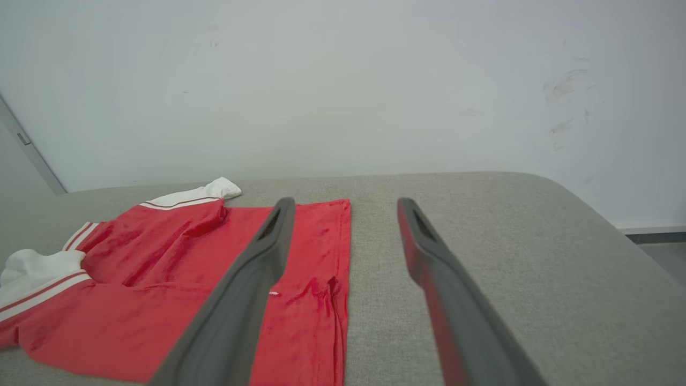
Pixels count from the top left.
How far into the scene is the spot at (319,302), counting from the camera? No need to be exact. 10 inches
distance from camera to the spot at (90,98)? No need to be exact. 26 inches
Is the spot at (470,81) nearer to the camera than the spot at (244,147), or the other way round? the spot at (470,81)
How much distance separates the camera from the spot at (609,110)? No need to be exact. 22 inches
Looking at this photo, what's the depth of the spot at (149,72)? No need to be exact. 24 inches
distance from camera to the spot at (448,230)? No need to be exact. 13 inches
